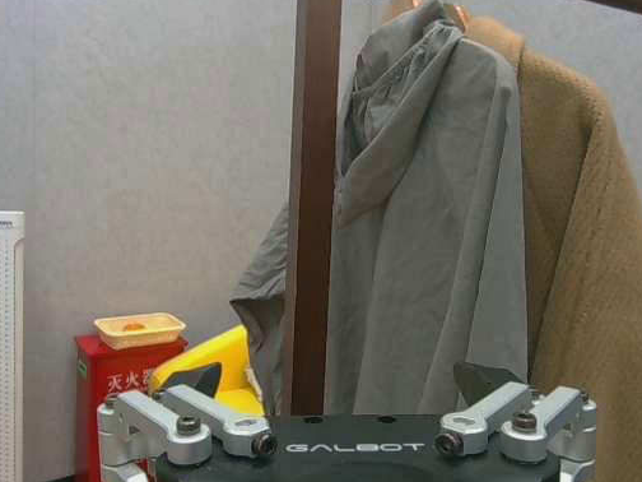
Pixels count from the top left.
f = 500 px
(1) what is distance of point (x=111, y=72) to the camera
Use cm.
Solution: 178.4 cm
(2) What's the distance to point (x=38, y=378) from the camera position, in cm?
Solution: 170.1 cm
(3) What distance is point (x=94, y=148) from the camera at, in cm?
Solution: 177.0 cm
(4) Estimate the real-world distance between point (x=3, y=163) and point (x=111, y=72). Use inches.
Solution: 19.1 in
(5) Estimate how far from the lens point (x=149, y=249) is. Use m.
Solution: 1.923 m
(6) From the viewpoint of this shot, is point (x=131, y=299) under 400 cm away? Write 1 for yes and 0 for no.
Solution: 1
